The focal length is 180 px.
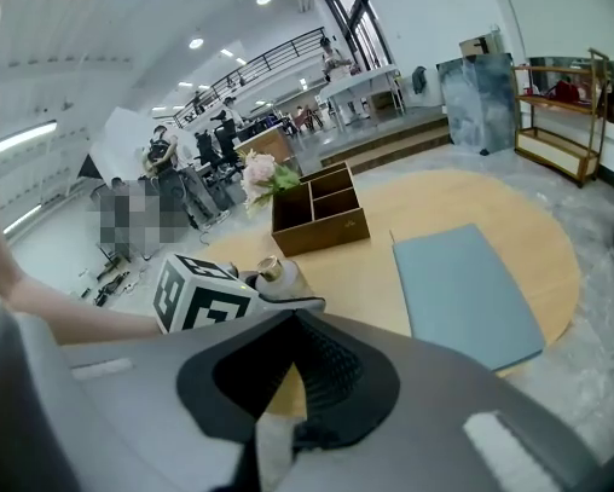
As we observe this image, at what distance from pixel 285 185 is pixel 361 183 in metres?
1.307

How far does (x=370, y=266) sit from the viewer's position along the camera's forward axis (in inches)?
11.99

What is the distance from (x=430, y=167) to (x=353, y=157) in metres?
0.801

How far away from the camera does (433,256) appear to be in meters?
0.254

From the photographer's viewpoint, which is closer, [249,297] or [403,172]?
[249,297]

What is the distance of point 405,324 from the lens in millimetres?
214

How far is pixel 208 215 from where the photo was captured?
7.583 feet

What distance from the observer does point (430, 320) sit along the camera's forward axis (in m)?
0.195

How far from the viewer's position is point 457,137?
122.8 cm

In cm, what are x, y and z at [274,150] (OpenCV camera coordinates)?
(-35.5, -107.2, 186.2)

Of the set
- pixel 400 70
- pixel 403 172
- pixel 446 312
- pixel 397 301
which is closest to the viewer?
pixel 446 312

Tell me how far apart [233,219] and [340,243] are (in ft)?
6.784

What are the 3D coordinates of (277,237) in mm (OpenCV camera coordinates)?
(-61, -17, 374)

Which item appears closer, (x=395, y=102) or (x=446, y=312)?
(x=446, y=312)

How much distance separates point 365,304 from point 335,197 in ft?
0.686

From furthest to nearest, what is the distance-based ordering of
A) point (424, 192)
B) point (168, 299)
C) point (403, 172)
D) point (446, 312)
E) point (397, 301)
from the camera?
point (403, 172) > point (424, 192) > point (397, 301) > point (446, 312) > point (168, 299)

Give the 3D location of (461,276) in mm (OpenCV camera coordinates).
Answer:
(209, 46, 212)

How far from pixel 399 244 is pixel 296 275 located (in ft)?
0.613

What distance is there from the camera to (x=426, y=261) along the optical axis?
254 mm

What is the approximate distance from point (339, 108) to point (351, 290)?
3160 mm

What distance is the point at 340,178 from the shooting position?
37.4 centimetres

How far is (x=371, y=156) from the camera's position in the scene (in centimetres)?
161.1

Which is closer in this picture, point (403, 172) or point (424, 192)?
point (424, 192)
